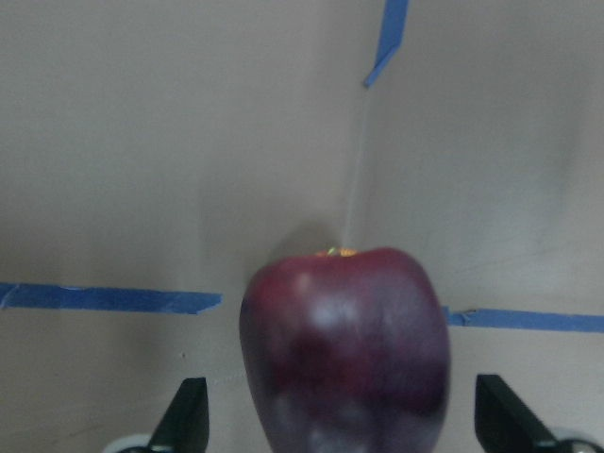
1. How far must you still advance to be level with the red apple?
That'd be 0.8 cm.
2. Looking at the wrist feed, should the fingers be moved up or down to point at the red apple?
That's a move up.
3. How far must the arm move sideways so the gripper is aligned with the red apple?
0.3 cm to the right to line up with the red apple.
